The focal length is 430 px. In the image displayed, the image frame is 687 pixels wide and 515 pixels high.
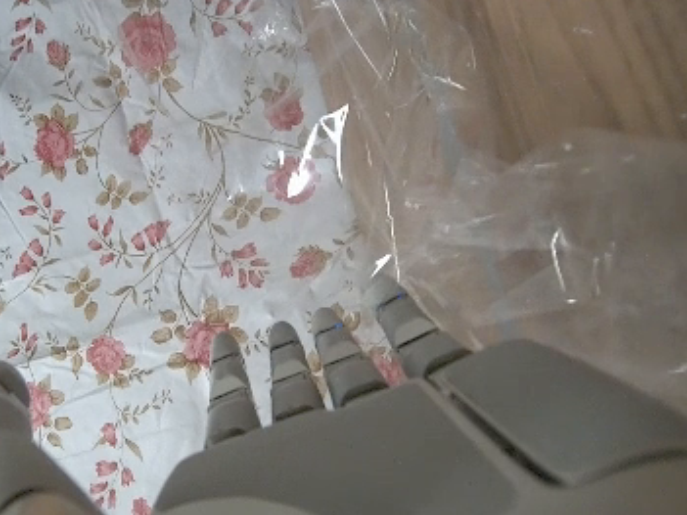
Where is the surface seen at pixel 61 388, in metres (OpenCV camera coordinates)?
(-0.349, 0.150, 0.467)

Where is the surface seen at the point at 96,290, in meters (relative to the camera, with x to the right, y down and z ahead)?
(-0.319, 0.037, 0.508)

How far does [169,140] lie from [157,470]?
0.393 metres

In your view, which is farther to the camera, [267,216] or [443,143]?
[267,216]

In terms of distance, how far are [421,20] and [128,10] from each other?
497 mm

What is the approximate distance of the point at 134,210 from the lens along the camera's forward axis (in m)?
0.541

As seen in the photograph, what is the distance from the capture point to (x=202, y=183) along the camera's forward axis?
0.550 m

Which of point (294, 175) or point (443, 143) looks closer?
point (443, 143)

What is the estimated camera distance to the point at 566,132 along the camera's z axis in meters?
0.186

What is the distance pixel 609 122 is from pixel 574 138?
0.016m

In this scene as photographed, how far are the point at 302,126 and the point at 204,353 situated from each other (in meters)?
0.291

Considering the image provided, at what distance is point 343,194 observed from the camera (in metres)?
0.555

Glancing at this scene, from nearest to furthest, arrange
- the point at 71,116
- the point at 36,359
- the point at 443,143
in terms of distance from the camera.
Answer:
the point at 443,143, the point at 36,359, the point at 71,116

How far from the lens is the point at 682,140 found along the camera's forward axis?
0.482 ft

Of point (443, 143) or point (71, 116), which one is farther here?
point (71, 116)

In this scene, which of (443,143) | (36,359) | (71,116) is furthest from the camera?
(71,116)

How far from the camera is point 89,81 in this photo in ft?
1.838

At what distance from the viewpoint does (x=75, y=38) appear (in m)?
0.570

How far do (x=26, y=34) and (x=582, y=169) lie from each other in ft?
2.318

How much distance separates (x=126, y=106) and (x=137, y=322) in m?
0.279

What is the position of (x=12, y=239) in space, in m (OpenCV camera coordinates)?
(-0.450, -0.027, 0.511)

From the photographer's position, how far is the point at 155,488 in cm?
46.1

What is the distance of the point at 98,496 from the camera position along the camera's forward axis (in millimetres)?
450
